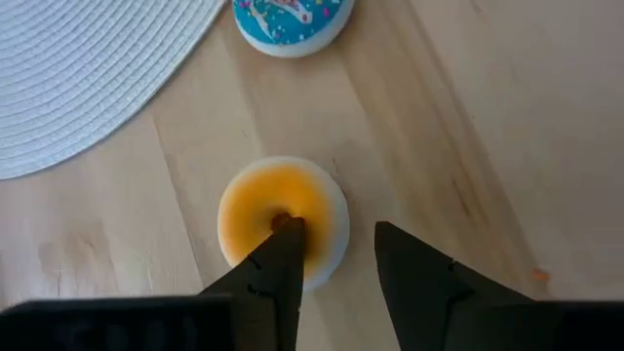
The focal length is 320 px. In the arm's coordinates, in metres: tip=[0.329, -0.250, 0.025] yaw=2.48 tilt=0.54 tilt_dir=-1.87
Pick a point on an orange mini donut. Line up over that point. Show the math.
Orange mini donut: pixel (283, 185)
Spot straight below the gripper: (343, 233)
Offset right in the image ~ -0.020 m
Offset up in the image ~ 0.017 m
Image right, in the arm's axes = (cos(yaw), sin(yaw)) = (cos(2.48), sin(2.48)) = (-0.789, 0.614)
Image up, in the arm's axes = (-sin(yaw), cos(yaw)) = (-0.614, -0.789)
Move = offset right * image right + offset up * image up = -0.020 * (-0.789, 0.614) + 0.017 * (-0.614, -0.789) = (0.005, -0.026) m
Target = tip + move = (0.329, -0.250) + (0.005, -0.026) = (0.334, -0.276) m
Distance to move = sqrt(0.005**2 + (-0.026)**2) = 0.026 m
Lined up to begin with (within 0.02 m)? 0.026 >= 0.02, so no
